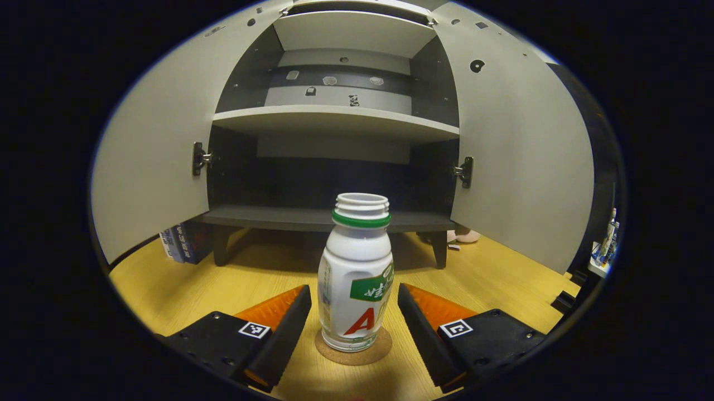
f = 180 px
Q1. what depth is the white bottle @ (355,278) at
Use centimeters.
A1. around 10.0 centimeters

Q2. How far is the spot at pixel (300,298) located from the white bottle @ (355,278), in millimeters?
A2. around 57 millimeters

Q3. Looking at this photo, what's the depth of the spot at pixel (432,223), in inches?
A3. around 11.3 inches

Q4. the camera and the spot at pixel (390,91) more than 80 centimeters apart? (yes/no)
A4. no

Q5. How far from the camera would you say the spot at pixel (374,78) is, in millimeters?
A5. around 473 millimeters

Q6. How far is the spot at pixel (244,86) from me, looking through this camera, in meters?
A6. around 0.277 meters

